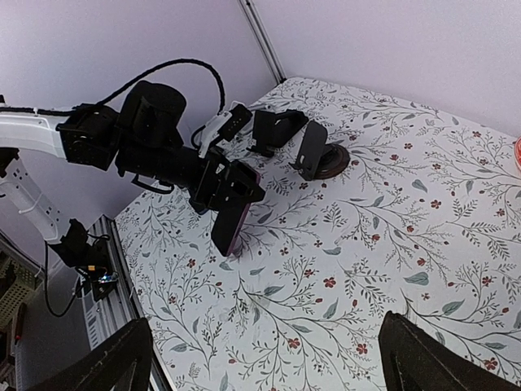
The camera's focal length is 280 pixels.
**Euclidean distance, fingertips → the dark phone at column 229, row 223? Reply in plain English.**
Measured at the fingertips, my distance to the dark phone at column 229, row 223 is 0.341 meters.

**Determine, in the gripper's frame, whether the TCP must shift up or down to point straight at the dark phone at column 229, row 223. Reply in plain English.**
For pointing at the dark phone at column 229, row 223, the required vertical shift in the gripper frame is down.

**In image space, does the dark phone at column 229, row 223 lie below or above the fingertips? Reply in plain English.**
The dark phone at column 229, row 223 appears above the fingertips in the photo.

